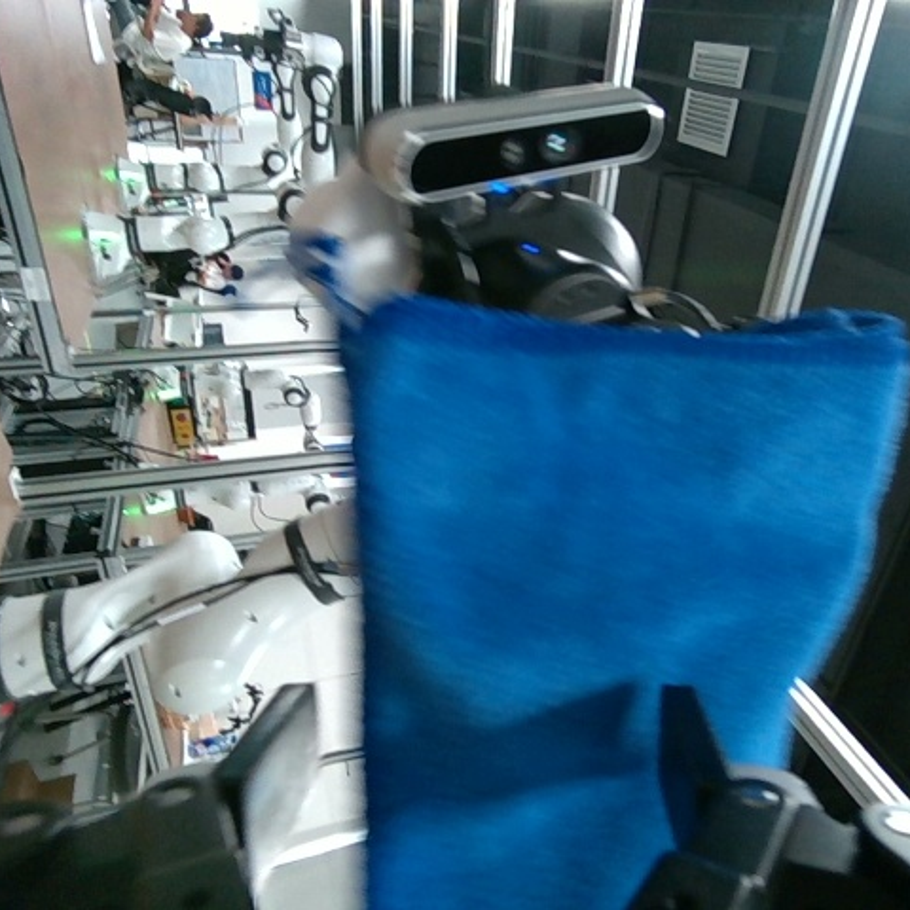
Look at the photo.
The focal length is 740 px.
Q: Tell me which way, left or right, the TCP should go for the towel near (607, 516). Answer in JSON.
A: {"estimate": "right"}
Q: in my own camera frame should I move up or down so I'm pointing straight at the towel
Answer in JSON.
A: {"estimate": "up"}
